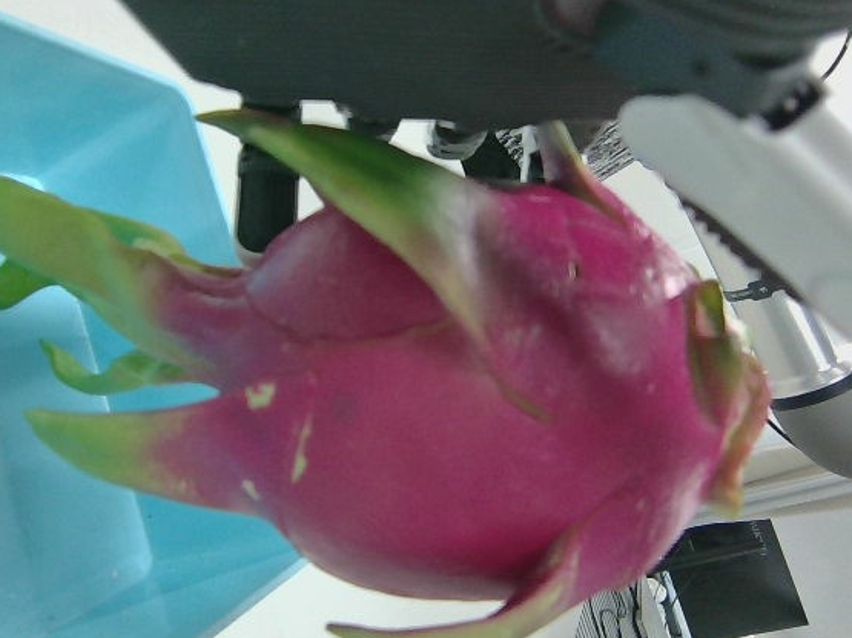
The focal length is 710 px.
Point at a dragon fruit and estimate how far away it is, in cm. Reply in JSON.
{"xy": [465, 416], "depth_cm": 10.6}
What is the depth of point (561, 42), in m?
0.085
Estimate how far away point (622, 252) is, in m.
0.114
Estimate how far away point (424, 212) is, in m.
0.108
